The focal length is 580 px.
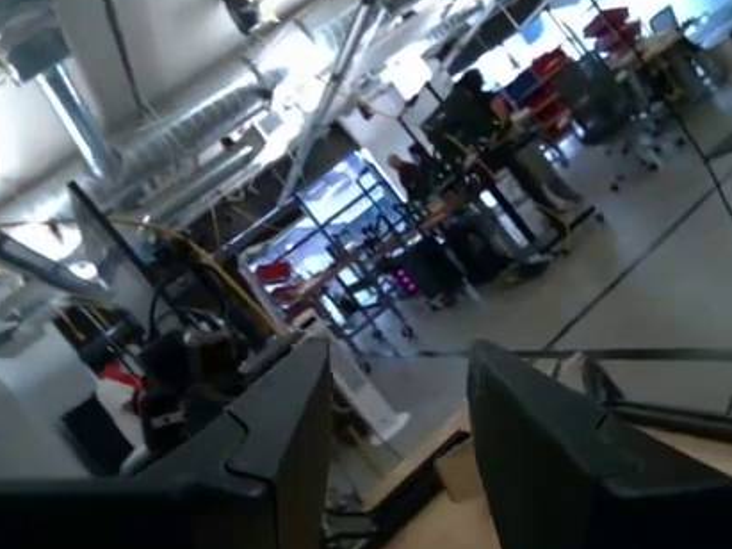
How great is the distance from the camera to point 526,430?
0.08 metres

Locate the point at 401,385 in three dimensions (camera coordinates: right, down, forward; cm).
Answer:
(25.2, 80.4, 421.3)

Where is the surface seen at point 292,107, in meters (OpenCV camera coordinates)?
(-0.666, -1.509, 5.203)

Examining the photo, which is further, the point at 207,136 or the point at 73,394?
the point at 207,136

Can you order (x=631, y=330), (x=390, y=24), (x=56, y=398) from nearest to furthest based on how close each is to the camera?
1. (x=631, y=330)
2. (x=56, y=398)
3. (x=390, y=24)

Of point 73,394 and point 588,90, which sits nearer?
point 73,394

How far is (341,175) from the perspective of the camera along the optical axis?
512.9 centimetres

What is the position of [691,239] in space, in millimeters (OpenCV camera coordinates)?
(1681, -180, 3054)

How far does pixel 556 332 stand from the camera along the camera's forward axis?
3213 millimetres

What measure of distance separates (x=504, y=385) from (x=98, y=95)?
173.10 inches

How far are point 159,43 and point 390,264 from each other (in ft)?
8.35

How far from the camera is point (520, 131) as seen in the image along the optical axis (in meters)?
4.63

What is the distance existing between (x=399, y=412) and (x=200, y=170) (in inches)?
114.95

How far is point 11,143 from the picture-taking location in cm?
350.4

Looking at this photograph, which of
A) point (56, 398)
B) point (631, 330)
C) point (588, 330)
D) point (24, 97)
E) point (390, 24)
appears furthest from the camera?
point (390, 24)

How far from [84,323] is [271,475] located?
17.373ft

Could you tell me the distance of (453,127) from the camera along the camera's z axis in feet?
15.18

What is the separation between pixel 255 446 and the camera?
0.07 m

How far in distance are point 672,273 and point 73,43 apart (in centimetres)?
346.8

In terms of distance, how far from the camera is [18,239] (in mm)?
3737

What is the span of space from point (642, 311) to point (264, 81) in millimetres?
3512

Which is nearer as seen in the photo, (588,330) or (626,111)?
(588,330)

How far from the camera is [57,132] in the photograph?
12.494 ft
